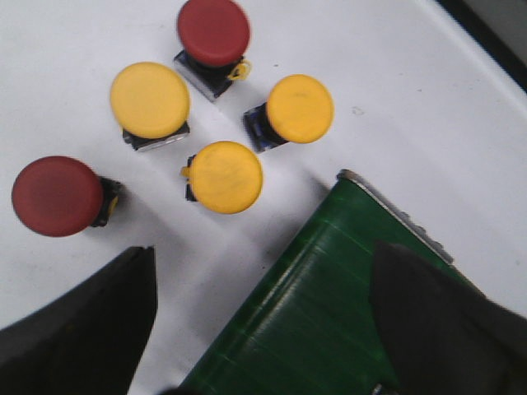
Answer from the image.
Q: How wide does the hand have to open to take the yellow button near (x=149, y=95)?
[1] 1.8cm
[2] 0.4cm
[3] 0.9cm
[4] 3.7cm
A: 4
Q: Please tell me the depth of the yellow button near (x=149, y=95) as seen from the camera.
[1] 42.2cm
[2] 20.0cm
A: 2
